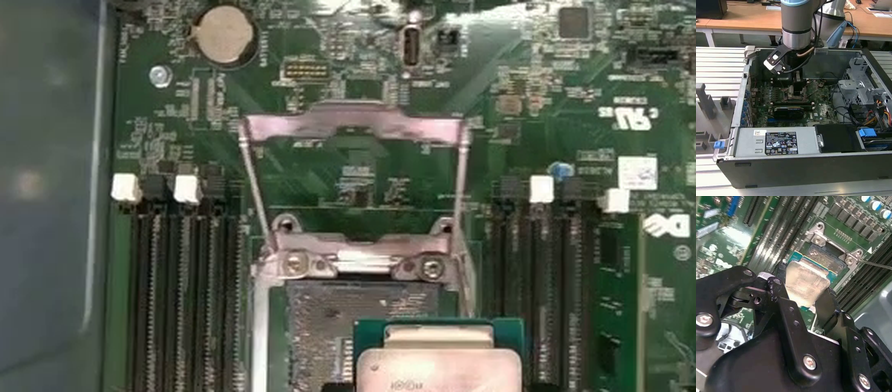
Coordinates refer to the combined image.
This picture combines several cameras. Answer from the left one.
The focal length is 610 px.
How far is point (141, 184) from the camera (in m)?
0.198
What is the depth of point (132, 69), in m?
0.214
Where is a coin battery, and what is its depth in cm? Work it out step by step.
Location: (223, 34)
Opposite edges: (198, 14), (252, 55)
Apparent size = √((252 - 198)² + (55 - 14)²) = 68 px
Physical size ≈ 2.4 cm
Depth = focal length × physical size / apparent size = 610 × 2.4 / 68 = 21.5 cm
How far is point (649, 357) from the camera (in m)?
0.208
